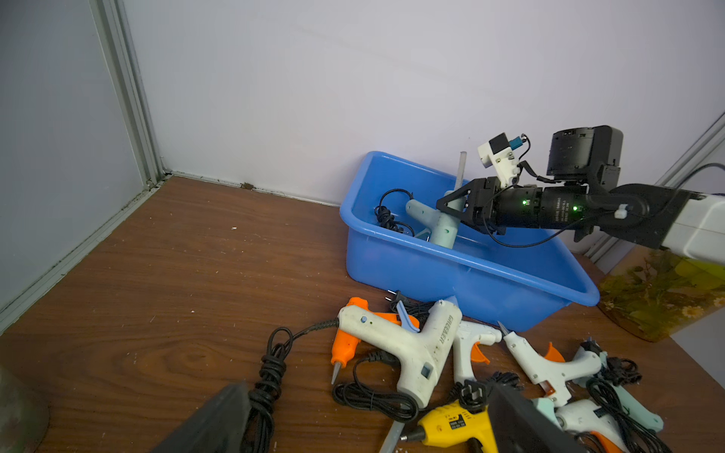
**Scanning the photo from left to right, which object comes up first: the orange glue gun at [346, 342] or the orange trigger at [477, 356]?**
the orange glue gun

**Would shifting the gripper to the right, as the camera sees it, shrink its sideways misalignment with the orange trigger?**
yes

